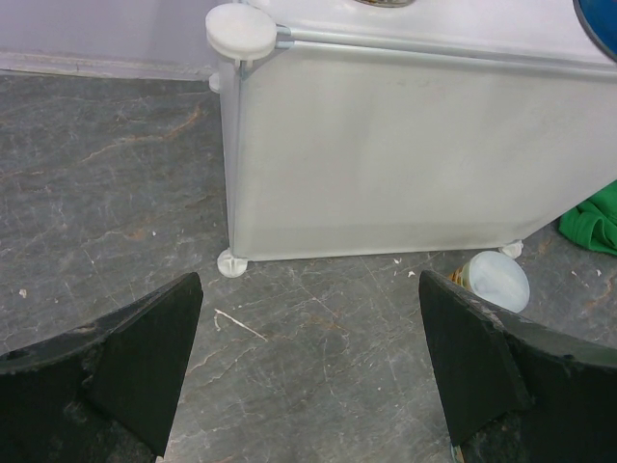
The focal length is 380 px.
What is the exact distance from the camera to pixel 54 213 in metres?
0.441

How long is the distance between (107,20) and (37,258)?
32.9cm

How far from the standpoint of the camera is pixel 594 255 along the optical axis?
0.585 m

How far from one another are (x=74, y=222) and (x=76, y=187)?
4.9 cm

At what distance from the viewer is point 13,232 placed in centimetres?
42.1

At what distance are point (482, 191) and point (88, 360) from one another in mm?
383

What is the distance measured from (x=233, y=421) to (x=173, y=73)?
1.619ft

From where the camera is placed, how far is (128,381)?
8.9 centimetres

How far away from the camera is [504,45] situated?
9.46 inches

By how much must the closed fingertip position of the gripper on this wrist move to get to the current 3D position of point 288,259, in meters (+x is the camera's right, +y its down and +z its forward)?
(-0.030, 0.017, 0.325)

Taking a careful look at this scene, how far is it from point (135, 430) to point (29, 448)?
33mm

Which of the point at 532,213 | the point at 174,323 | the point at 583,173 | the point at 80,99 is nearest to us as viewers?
the point at 174,323

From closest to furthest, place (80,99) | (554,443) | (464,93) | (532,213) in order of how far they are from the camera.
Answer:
(554,443) → (464,93) → (532,213) → (80,99)

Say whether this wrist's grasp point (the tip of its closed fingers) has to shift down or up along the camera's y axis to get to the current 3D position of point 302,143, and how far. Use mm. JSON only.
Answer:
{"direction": "up", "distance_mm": 82}

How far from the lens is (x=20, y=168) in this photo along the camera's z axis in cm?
45.9

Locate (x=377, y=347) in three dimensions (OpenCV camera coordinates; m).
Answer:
(0.075, 0.138, 0.446)

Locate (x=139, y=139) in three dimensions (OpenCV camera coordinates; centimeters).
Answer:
(-24.0, -12.5, 51.2)

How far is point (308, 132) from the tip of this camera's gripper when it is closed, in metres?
0.144

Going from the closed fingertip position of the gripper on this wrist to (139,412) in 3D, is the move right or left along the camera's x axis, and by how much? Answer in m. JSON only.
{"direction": "left", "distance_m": 0.042}

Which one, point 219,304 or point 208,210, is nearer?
point 219,304

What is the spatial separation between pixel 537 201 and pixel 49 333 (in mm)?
543

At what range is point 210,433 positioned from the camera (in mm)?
370

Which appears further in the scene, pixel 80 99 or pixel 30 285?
pixel 80 99

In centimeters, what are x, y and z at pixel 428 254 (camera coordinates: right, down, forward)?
(15.8, 3.2, 52.2)

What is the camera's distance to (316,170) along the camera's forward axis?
1.001 feet

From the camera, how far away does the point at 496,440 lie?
0.284 ft

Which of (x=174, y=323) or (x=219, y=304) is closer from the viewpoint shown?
(x=174, y=323)
